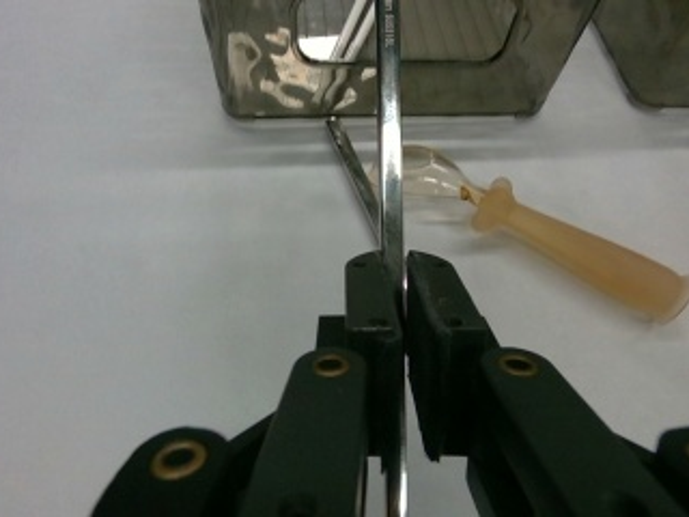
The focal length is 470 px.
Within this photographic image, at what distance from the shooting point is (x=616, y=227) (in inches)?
7.50

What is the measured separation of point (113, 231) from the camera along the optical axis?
0.590ft

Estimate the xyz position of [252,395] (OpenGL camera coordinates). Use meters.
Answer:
(-0.029, -0.044, -0.151)

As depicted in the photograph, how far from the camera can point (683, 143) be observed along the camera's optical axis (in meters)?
0.216

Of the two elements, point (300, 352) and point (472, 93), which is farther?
point (472, 93)

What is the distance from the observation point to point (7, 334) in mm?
158

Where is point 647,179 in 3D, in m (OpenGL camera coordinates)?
(0.135, 0.035, -0.204)

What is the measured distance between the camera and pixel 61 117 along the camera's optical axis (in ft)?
0.683

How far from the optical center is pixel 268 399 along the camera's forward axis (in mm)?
151

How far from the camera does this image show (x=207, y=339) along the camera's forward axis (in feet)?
0.526

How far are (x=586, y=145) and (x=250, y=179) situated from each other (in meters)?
0.154

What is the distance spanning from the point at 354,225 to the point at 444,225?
3.7 cm

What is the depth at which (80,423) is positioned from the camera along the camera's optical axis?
145 millimetres

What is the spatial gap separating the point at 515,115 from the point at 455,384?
0.182 m

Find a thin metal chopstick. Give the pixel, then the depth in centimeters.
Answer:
[390,162], 11.6 centimeters

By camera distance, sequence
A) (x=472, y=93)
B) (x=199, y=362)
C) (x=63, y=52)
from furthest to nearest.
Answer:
(x=63, y=52) → (x=472, y=93) → (x=199, y=362)

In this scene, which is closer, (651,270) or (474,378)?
(474,378)

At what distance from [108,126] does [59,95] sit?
0.105 feet

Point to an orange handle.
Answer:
(567,253)
